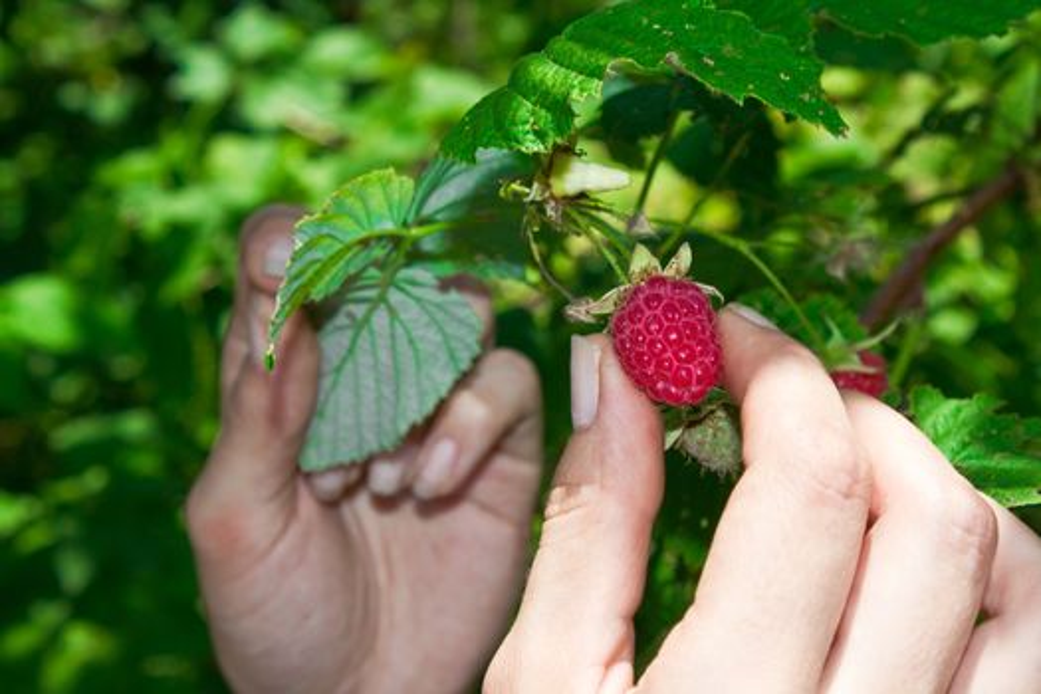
Figure out the length of the calyx of berry @ [637, 276]. Use millimeters. -> 21 mm
Give me the width of the red raspberry @ [669, 340], please. Use millimeters. -> 19 mm
Pick the farther one: the calyx of berry @ [637, 276] or the green leaf @ [387, 363]. -> the green leaf
How wide is the green leaf @ [387, 363], for grasping purposes? Use millimeters. -> 24 mm
Given the branch and the plant stem @ [764, 272], return the one farther from the camera. -> the branch
Range to the red raspberry @ [669, 340]? Use millimeters. -> 284 mm
